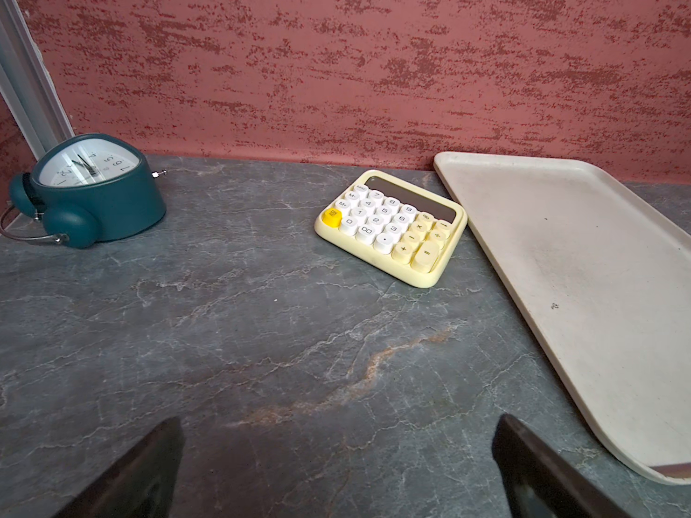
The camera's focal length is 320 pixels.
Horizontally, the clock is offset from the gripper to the left.
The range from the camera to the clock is ten inches.
